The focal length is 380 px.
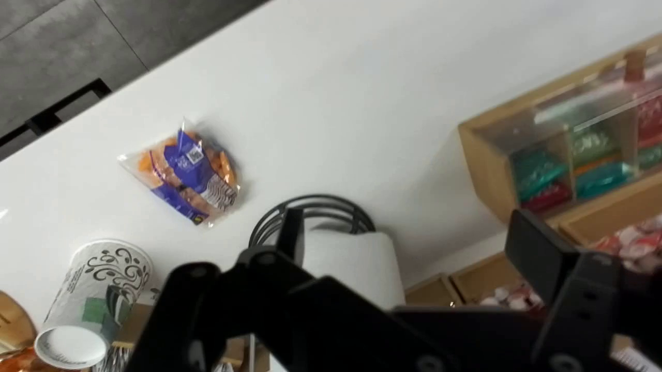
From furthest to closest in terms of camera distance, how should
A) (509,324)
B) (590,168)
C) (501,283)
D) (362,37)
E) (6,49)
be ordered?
(6,49), (501,283), (590,168), (362,37), (509,324)

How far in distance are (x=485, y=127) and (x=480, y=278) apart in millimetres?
215

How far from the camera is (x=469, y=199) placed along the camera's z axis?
483 mm

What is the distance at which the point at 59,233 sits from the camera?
1.383ft

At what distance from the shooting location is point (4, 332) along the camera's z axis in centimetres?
46.5

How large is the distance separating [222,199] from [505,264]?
1.237 feet

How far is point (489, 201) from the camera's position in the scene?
44.1cm

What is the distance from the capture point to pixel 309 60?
37.3cm

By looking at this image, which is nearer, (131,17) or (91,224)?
(91,224)

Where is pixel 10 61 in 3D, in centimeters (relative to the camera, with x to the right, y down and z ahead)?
(-93.6, -36.7, 109.8)

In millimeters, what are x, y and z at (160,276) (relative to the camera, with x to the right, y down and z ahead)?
(-215, 110, 470)

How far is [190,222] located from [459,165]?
0.325 meters

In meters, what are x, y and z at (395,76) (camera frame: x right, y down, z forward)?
(0.064, -0.116, 0.393)

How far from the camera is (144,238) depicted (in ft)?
1.446

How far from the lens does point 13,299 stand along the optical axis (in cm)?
45.4

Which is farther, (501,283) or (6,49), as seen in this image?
(6,49)

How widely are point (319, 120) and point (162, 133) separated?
0.526ft

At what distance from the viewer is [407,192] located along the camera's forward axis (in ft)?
1.524

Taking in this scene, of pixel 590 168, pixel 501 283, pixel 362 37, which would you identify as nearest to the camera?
pixel 362 37

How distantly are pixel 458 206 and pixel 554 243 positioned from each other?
367mm

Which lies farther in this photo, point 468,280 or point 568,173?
point 468,280

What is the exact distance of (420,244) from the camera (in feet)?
1.666

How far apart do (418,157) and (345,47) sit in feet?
0.500
